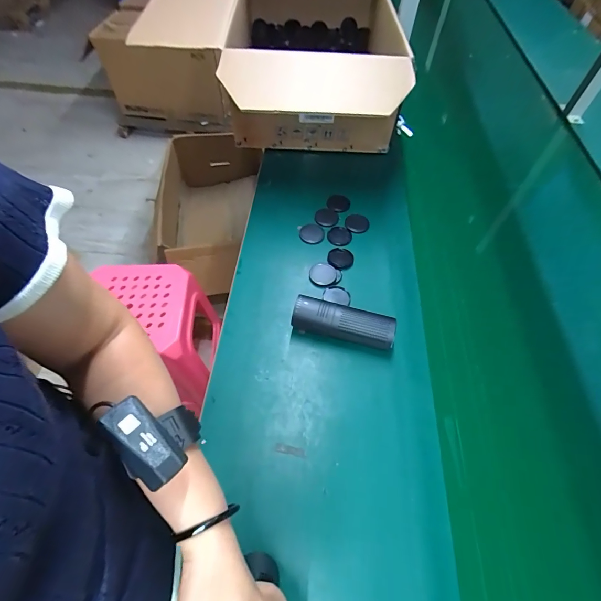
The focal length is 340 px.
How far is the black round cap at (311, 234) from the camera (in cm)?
70.5
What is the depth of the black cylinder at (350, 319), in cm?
55.9
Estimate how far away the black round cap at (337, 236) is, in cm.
70.1
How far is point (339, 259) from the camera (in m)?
0.669
